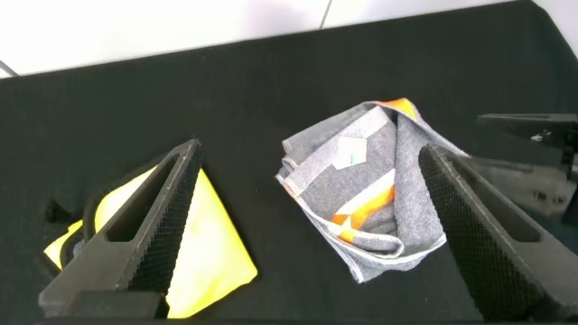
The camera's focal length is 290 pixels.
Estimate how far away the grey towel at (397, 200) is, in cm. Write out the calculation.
Actual size ~ 19.8 cm
Edges: (332, 117), (435, 248)
Size in the image = sqrt((435 - 332)**2 + (248 - 117)**2) = 167 px
Depth = focal length * actual size / size in the image = 290 * 19.8 / 167 = 34.4 cm
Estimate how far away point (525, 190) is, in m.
0.21
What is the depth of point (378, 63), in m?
0.44
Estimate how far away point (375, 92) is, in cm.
42.1
